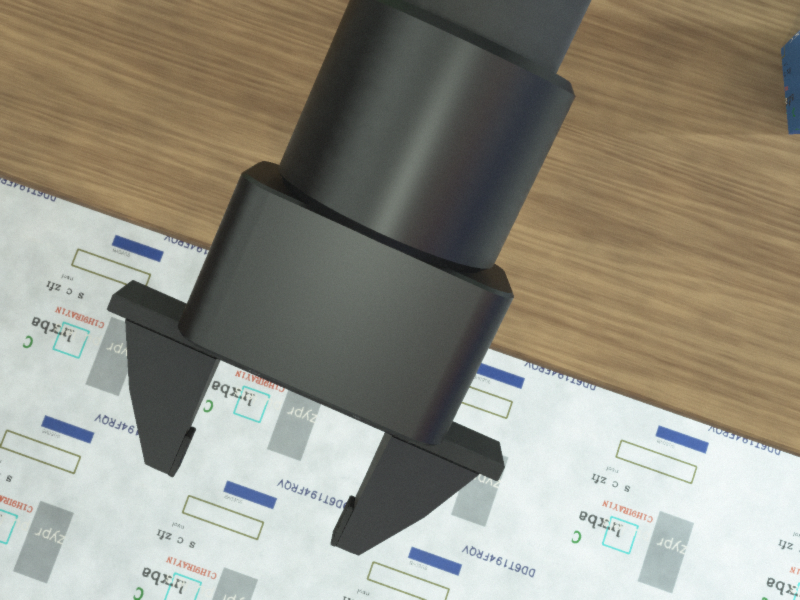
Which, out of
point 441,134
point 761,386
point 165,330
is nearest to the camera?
point 441,134

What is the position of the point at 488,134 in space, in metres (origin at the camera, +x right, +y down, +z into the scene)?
(0.024, -0.045, 0.285)

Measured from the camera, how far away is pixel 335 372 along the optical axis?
1.009 ft

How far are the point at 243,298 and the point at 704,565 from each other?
1.330 metres

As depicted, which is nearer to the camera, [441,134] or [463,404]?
[441,134]

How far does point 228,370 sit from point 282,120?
2.694ft

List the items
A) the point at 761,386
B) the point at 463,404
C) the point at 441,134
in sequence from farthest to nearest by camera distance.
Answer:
the point at 463,404 → the point at 761,386 → the point at 441,134

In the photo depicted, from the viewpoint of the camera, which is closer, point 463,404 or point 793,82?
point 793,82

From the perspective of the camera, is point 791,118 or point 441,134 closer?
point 441,134

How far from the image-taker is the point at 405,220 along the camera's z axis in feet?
0.942

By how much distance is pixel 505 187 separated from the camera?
0.296 metres

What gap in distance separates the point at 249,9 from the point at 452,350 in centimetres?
51.8

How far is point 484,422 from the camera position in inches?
59.38

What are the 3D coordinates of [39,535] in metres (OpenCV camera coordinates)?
(-0.514, 0.336, 1.487)

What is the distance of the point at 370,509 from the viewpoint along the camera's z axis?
338 millimetres

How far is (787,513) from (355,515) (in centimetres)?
130.9

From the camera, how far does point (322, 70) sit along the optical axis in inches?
11.96

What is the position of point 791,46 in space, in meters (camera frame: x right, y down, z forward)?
(0.275, -0.178, 0.732)

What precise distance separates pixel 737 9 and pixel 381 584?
98.8 cm

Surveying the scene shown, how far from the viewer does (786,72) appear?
2.439 ft

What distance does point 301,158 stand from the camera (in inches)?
11.77

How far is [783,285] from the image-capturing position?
2.403ft

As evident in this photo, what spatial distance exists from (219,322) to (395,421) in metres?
0.060
